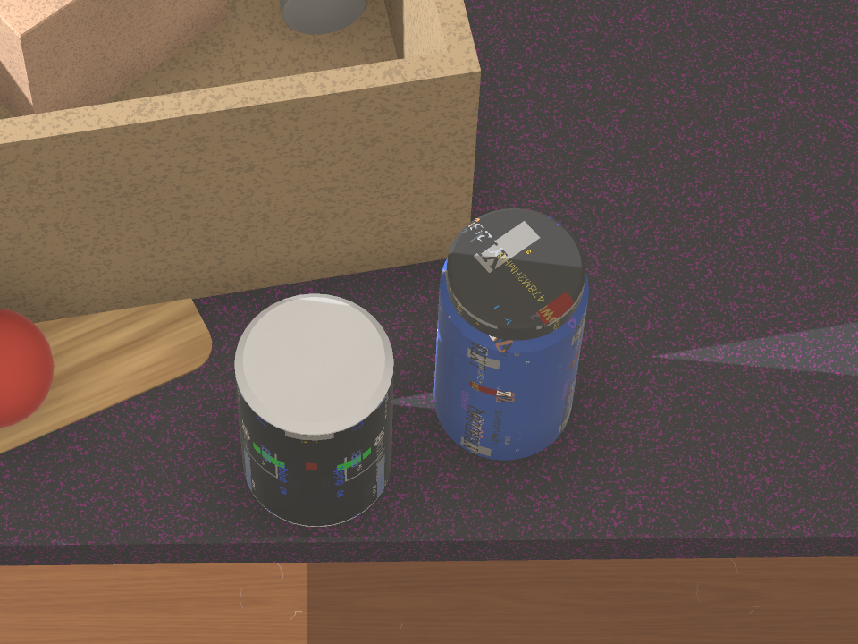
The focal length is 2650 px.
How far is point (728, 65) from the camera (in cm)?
144.4
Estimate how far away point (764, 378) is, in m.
1.35
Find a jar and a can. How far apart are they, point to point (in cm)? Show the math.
Jar: at (509, 334), depth ~ 121.0 cm
Can: at (315, 409), depth ~ 121.3 cm
Difference in the image plane ~ 9.5 cm
Depth difference = 121.3 - 121.0 = 0.3 cm
Distance = sqrt(difference in the image plane**2 + depth difference**2) = sqrt(9.5**2 + 0.3**2) = 9.5 cm
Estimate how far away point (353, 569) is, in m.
2.30
